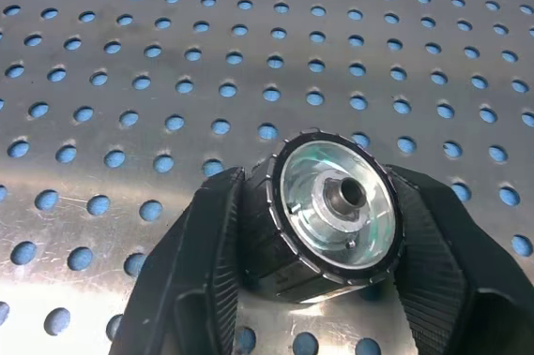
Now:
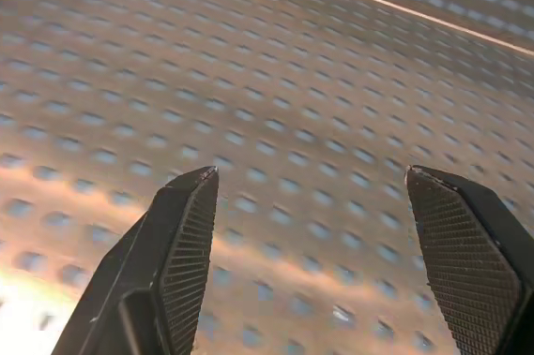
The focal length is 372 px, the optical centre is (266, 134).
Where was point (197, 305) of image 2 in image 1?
on the gripper
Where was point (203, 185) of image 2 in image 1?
on the gripper
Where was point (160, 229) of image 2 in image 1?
on the gripper
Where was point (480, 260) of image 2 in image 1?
on the gripper
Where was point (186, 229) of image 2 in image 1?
on the gripper
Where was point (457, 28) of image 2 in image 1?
out of view
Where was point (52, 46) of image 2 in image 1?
out of view
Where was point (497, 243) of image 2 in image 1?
on the gripper
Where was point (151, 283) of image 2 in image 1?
on the gripper
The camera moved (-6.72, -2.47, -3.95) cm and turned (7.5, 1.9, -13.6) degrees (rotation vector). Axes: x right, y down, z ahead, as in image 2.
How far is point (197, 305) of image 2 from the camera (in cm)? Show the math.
In image 1: it moves with the camera, so can't triangulate
Depth ≈ 7.8 cm
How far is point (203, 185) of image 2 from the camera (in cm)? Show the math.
In image 1: it moves with the camera, so can't triangulate
Depth ≈ 8.6 cm
